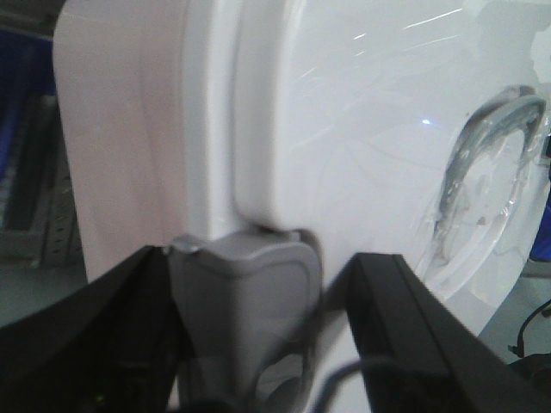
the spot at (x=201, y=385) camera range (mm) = 106
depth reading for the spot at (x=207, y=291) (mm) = 93
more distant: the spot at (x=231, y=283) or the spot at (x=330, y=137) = spot at (x=330, y=137)
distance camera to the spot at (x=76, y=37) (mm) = 152
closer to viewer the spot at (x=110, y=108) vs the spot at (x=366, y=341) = spot at (x=366, y=341)
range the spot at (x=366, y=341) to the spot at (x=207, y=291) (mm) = 38
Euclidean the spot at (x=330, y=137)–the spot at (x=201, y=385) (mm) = 70
